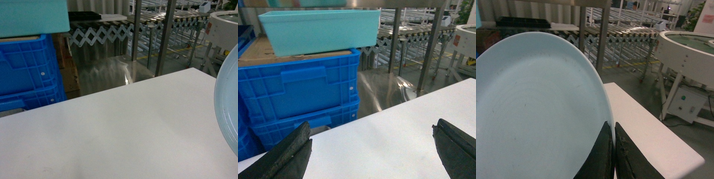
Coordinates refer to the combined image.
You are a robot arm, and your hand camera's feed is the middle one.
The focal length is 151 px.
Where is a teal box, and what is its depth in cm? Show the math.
Location: (320, 29)
Endpoints: (266, 34), (377, 30)
Apparent size = √((377 - 266)² + (34 - 30)²) = 111 px
Physical size ≈ 32.0 cm
Distance = focal length · physical size / apparent size = 151 · 32.0 / 111 = 43.5 cm
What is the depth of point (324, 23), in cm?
43.3
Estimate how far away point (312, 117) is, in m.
0.482
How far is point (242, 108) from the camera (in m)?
0.387
